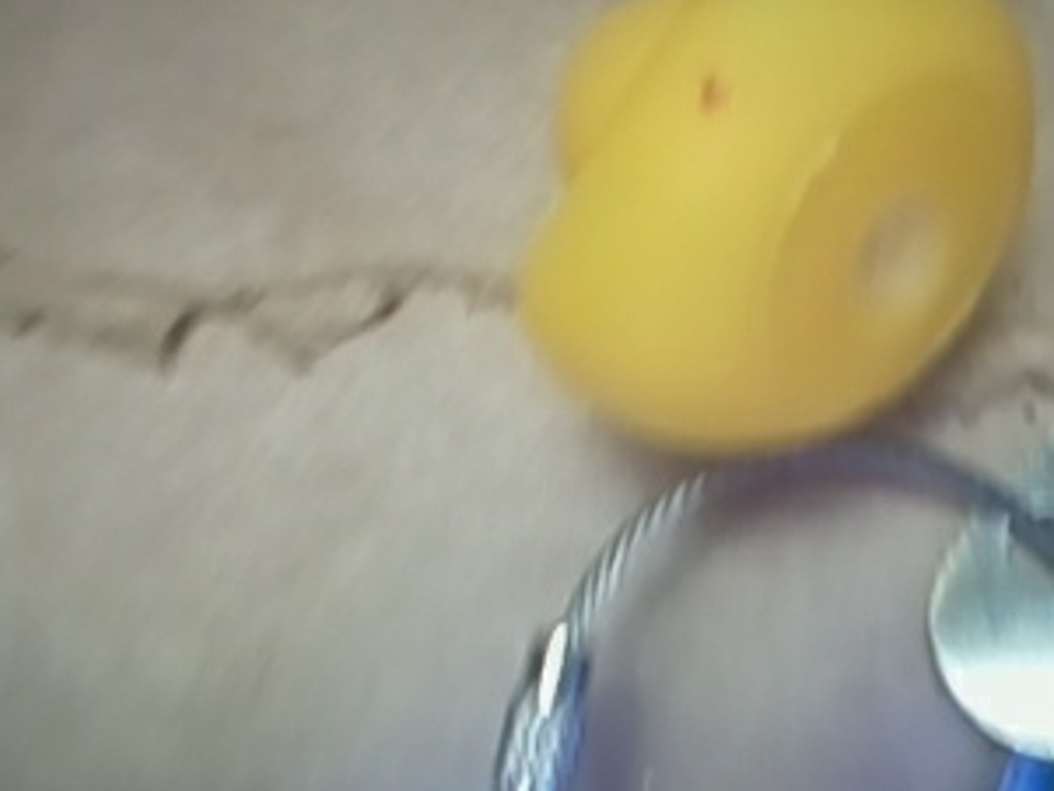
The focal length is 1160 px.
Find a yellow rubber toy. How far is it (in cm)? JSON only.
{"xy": [796, 131], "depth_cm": 5.8}
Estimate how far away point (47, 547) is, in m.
0.080
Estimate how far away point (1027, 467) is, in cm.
8.2
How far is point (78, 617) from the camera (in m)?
0.079
